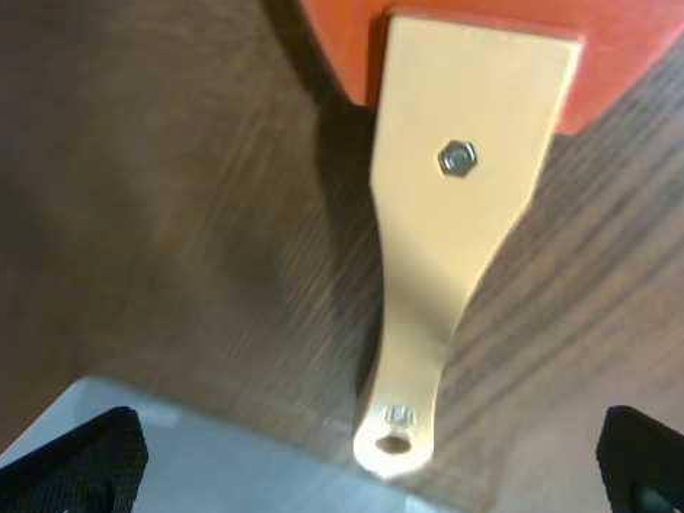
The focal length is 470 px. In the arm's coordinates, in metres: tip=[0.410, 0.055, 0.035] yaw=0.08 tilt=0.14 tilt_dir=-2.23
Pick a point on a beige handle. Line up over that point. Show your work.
Beige handle: at (476, 79)
Spot straight below the gripper: (374, 337)
Gap right in the picture ≈ 0.017 m
Gap up in the picture ≈ 0.063 m
Picture right, in the arm's axes = (cos(yaw), sin(yaw)) = (cos(0.08), sin(0.08)) = (0.997, 0.080)
Picture up, in the arm's axes = (-sin(yaw), cos(yaw)) = (-0.080, 0.997)
Move = gap right × picture right + gap up × picture up = 0.017 × (0.997, 0.080) + 0.063 × (-0.080, 0.997) = (0.012, 0.064) m
New position = tip + move = (0.410, 0.055) + (0.012, 0.064) = (0.422, 0.119) m
Distance to move = √(0.012² + 0.064²) = 0.065 m
Lined up before moving (within 0.02 m)? 0.065 ≥ 0.02, so no
